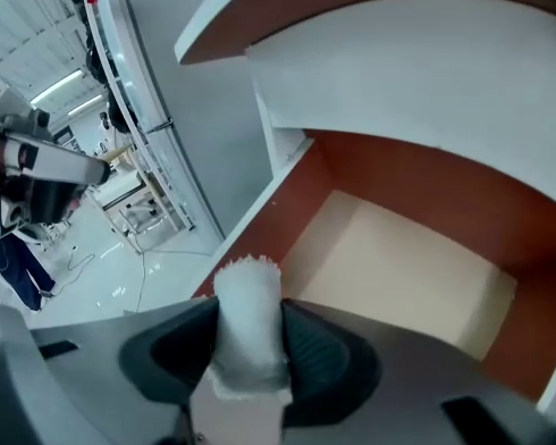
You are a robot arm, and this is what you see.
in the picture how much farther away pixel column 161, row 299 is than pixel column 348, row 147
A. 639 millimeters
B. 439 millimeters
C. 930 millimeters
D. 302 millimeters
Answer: A
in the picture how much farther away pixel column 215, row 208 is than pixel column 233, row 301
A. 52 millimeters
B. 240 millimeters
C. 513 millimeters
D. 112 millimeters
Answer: C
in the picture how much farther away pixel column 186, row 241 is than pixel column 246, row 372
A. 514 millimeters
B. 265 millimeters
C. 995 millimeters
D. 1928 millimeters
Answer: C
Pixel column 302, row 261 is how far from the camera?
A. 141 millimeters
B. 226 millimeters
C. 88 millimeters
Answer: B
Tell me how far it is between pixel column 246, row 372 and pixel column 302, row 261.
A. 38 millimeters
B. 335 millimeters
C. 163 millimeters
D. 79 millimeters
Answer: C
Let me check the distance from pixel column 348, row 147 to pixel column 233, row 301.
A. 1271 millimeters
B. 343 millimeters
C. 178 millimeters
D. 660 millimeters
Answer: C
